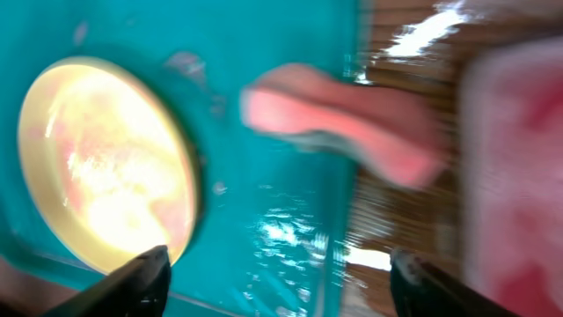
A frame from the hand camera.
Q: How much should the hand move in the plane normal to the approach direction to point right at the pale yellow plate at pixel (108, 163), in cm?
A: Move the gripper 15.2 cm left and 3.8 cm down.
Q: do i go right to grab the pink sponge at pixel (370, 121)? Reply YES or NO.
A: YES
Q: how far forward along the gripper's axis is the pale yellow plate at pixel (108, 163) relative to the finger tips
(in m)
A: Approx. 0.153 m.
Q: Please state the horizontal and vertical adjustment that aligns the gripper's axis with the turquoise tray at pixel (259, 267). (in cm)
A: The in-plane displacement from the gripper axis to the turquoise tray at pixel (259, 267) amounts to 1.7 cm left and 10.4 cm down.
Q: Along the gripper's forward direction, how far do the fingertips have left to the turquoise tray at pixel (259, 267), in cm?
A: Around 10.0 cm to go.
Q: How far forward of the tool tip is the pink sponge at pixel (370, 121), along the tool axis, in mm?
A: Roughly 70 mm.
